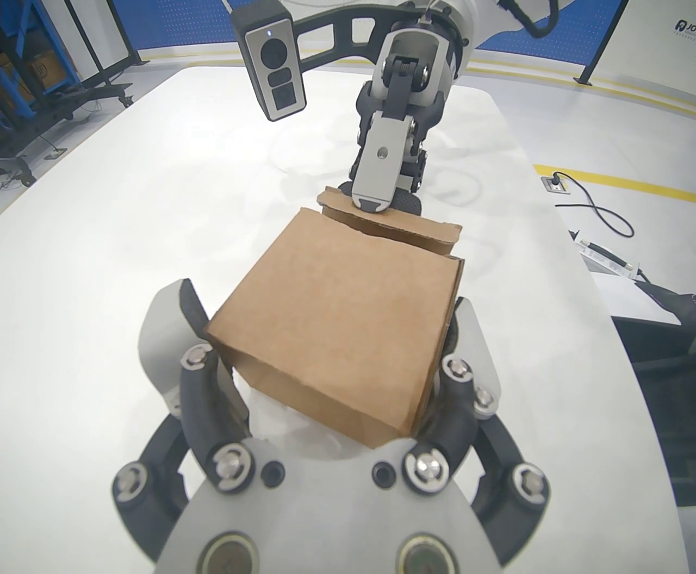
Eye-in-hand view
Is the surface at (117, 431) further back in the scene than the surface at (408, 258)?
yes
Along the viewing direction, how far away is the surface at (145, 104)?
I'd say 0.392 m.
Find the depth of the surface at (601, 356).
I'd say 0.175 m.
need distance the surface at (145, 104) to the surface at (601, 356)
0.641 m or so.
